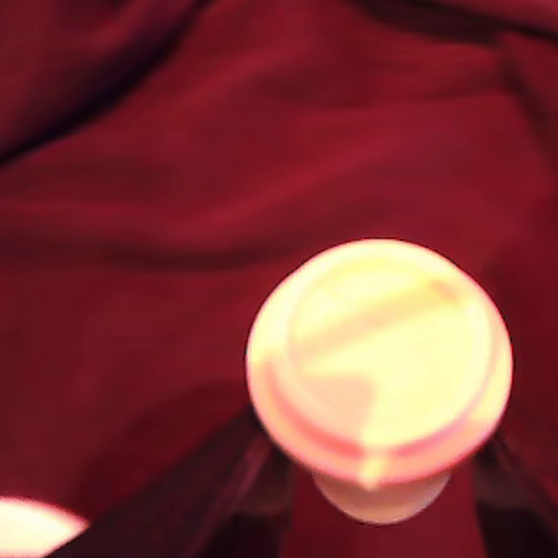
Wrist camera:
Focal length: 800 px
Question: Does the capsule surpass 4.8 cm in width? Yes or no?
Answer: no

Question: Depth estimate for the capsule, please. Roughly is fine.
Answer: About 11 cm.

